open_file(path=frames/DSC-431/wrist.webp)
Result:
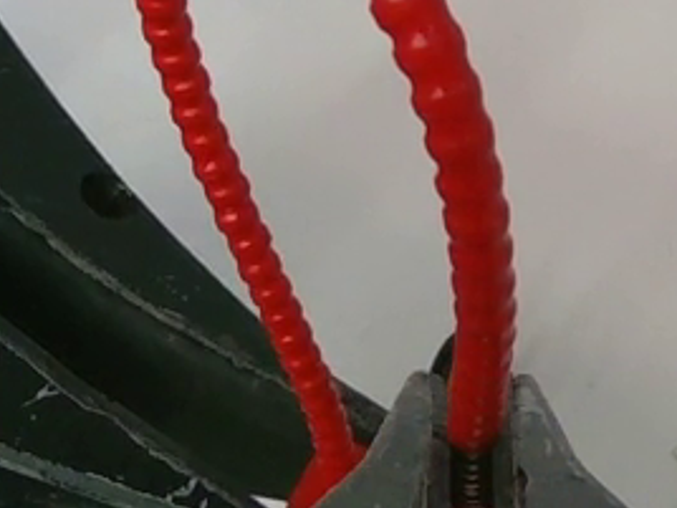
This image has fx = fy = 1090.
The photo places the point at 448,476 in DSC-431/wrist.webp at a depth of twelve centimetres.
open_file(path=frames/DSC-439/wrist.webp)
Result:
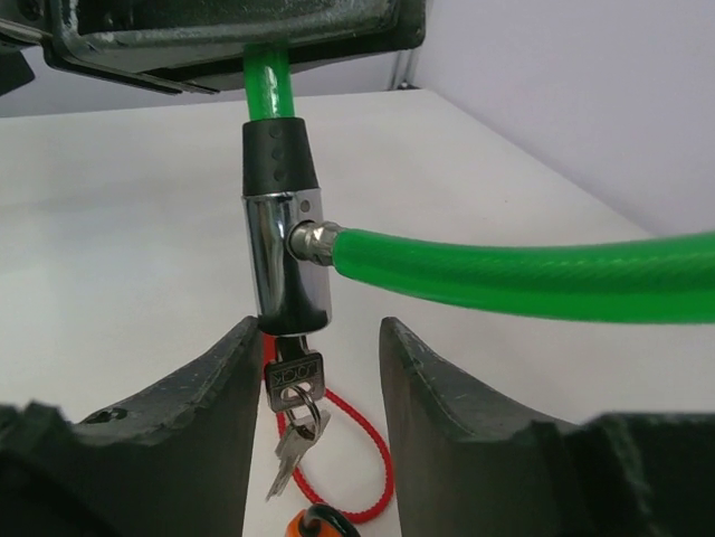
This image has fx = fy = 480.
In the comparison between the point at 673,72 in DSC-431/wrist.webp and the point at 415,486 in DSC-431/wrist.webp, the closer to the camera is the point at 415,486 in DSC-431/wrist.webp.
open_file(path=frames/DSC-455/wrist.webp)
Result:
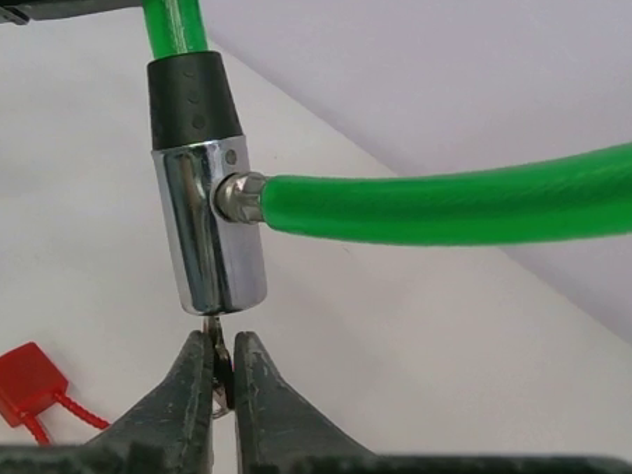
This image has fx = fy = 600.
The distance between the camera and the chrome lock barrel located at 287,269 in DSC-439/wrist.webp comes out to twelve centimetres.
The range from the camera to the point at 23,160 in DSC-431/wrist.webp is sixteen centimetres.
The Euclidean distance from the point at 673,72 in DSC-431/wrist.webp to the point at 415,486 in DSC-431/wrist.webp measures forty-four centimetres.
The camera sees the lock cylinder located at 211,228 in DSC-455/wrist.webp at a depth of thirteen centimetres.
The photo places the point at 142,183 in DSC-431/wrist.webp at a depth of fifty-two centimetres.
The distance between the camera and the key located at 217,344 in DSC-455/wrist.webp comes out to thirteen centimetres.
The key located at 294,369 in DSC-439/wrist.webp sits thirteen centimetres from the camera.
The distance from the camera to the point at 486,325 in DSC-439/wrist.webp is forty centimetres.
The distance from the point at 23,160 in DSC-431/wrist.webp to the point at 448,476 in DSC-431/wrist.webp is eight centimetres.
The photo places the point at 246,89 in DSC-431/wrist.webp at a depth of fifty-four centimetres.
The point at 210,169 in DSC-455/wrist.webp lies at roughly thirteen centimetres from the camera.
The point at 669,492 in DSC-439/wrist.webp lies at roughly three centimetres from the camera.
